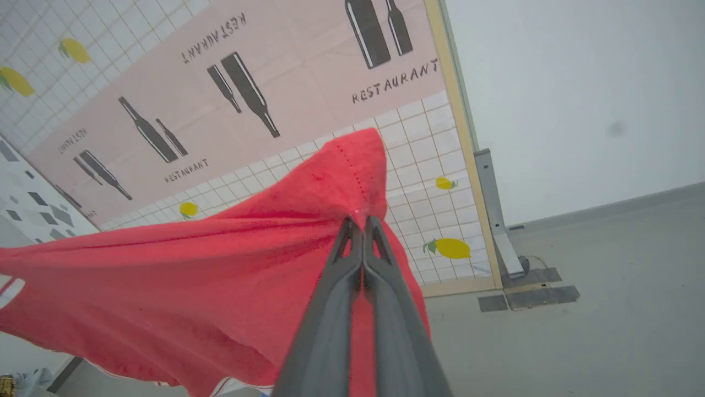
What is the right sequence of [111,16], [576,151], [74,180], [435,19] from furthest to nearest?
[74,180] > [576,151] > [111,16] > [435,19]

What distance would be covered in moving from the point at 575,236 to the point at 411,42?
0.783 meters

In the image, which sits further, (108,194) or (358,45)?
(108,194)

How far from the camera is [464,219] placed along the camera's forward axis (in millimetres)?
671

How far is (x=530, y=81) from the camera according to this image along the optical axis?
0.640 m

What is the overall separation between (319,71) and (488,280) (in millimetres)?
712

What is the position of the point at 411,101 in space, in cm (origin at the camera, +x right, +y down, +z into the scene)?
(11.7, -18.9, 53.9)

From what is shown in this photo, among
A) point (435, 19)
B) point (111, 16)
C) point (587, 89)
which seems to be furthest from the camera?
point (587, 89)

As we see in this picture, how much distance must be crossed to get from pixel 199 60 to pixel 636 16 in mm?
923

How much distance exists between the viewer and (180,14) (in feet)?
1.676

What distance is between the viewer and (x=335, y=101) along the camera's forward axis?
564 mm

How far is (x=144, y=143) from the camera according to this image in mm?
707

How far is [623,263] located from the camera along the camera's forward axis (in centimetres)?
70.2

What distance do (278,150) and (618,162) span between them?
0.894 meters

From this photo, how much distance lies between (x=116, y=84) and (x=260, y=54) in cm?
38.3

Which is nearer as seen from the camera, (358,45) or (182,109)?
(358,45)

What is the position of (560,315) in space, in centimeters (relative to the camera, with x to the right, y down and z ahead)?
(53.0, 30.0, 67.7)

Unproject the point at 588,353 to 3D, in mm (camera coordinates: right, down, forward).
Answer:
(533, 353, 591)

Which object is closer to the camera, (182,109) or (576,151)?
(182,109)

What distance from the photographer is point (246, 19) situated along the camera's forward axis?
50.0cm

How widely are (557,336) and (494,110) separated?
578 mm

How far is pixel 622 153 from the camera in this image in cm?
69.1

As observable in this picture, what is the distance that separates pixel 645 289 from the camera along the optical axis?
0.633 metres
